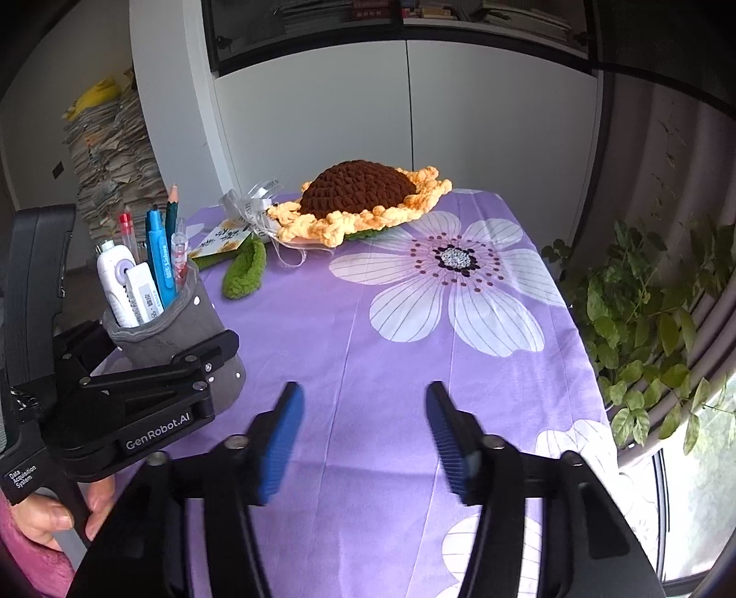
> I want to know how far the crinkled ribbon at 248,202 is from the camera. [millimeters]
about 271 mm
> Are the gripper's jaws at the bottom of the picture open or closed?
The jaws are open, with nothing between them.
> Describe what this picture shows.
An open gripper faces a cloth-covered table holding a crocheted sunflower with a ribbon and a grey cup of pens, while a hand holds another black gripper on the left and leafy plants stand on the right.
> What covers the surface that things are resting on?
It is covered with a purple cloth printed with large white flowers.
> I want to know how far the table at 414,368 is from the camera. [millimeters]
about 208 mm
